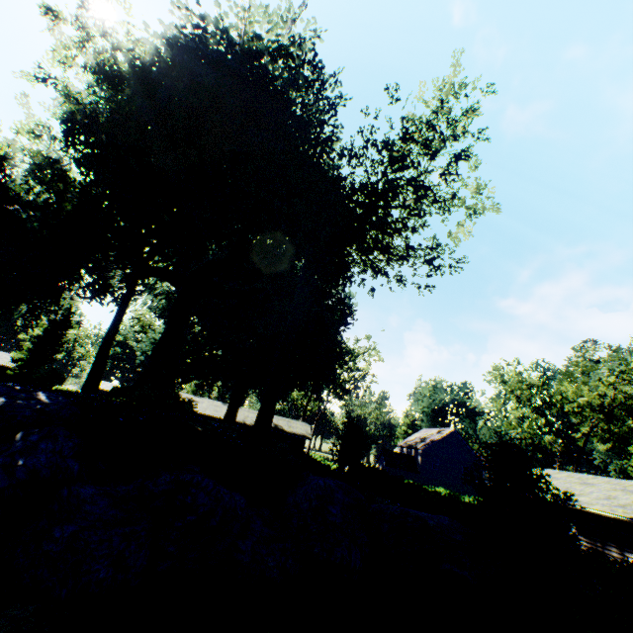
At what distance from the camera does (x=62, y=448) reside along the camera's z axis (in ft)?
26.9

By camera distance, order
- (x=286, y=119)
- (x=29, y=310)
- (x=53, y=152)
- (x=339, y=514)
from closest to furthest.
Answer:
(x=339, y=514) < (x=286, y=119) < (x=53, y=152) < (x=29, y=310)

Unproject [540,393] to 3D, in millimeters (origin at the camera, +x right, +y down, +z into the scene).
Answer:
(27383, 9370, 38688)

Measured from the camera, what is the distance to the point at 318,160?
23828mm

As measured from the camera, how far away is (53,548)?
632 cm

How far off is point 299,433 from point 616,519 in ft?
114

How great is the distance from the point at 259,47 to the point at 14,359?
68.6 metres

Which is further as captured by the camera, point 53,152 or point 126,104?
point 53,152

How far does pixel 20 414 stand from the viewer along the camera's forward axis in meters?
9.00

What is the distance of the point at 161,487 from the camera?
310 inches

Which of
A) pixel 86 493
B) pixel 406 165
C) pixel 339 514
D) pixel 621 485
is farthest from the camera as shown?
pixel 621 485

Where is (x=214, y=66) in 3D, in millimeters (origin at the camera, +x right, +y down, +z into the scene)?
(-5918, -14437, 18297)

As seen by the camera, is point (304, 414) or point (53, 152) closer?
point (53, 152)

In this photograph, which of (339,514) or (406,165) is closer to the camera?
(339,514)

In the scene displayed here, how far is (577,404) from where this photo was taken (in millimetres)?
36000

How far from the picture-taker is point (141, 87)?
18.4m

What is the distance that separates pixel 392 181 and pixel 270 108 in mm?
8259

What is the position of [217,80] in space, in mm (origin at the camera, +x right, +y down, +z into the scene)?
(-6482, -15384, 20641)

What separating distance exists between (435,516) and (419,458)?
1783 inches

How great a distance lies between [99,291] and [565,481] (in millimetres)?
39625

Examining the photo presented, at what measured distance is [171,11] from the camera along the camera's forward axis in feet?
50.3

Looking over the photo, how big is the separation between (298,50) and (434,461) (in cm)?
6443

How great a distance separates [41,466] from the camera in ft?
24.4
